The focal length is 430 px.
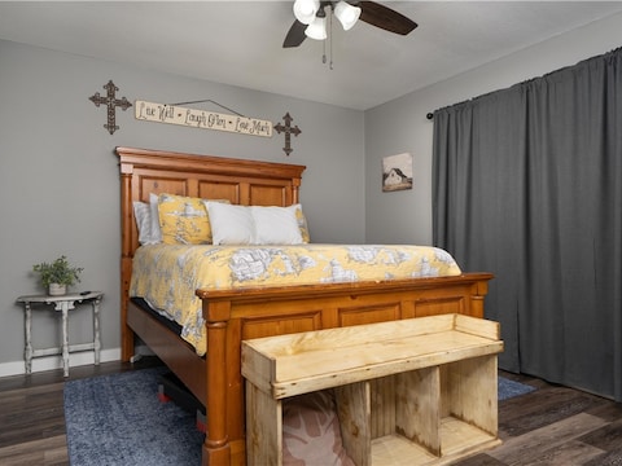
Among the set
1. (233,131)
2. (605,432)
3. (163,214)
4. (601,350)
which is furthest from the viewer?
(233,131)

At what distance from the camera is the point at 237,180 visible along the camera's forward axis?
392 centimetres

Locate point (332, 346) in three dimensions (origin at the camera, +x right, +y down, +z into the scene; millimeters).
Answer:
(94, 493, 1874)

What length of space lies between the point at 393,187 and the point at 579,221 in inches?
74.1

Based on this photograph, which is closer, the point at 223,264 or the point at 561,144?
the point at 223,264

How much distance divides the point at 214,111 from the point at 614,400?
3633 millimetres

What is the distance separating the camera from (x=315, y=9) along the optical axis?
2100mm

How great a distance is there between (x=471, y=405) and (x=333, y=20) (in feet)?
7.82

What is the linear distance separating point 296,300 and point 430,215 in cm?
235

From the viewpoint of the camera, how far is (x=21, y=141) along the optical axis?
316 cm

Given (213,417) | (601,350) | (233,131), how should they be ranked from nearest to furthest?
(213,417) → (601,350) → (233,131)

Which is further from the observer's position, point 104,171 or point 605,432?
point 104,171

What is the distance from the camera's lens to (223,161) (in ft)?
12.5

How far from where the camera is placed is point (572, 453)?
74.1 inches

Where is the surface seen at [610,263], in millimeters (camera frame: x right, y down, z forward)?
(1784, 181, 2516)

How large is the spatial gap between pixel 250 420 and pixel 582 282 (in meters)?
2.22

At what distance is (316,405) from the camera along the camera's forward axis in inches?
70.9

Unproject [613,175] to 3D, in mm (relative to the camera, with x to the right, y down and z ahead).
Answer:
(1787, -341, 2498)

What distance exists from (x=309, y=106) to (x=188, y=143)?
4.34ft

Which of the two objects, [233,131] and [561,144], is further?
[233,131]

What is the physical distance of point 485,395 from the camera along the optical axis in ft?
6.54

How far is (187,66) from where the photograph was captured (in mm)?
3553

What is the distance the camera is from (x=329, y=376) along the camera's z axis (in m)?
1.53
